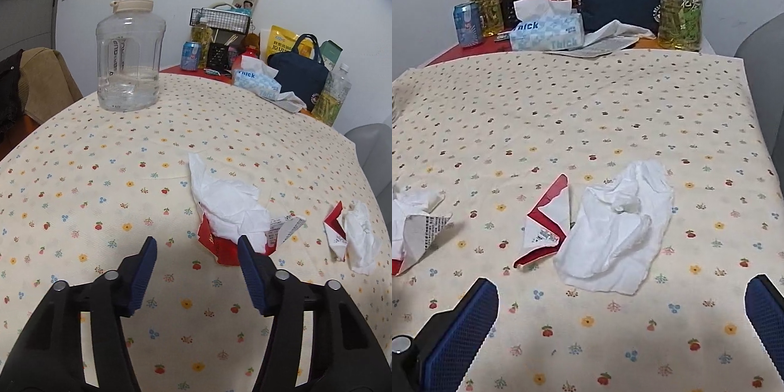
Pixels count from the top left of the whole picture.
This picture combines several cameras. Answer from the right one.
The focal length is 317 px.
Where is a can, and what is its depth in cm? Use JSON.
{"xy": [469, 24], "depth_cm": 61.9}
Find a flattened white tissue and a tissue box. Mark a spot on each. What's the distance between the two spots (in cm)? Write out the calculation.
Flattened white tissue: at (615, 232), depth ≈ 21.2 cm
Tissue box: at (546, 34), depth ≈ 53.0 cm
Gap in the image plane ≈ 34.4 cm
Depth gap = 53.0 − 21.2 = 31.8 cm
Distance = √(gap in the image plane² + depth gap²) = √(34.4² + 31.8²) = 46.8 cm
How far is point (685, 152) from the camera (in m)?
0.313
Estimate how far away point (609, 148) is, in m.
0.318
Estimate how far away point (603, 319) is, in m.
0.185
